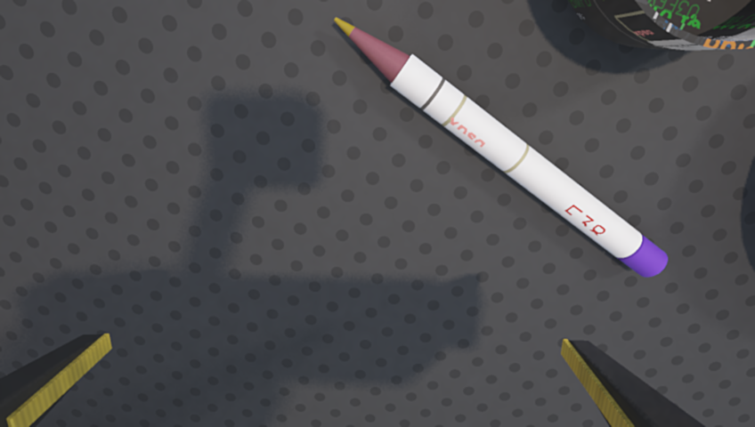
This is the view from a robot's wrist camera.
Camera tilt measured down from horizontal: 69°
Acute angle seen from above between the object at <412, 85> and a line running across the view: 36°
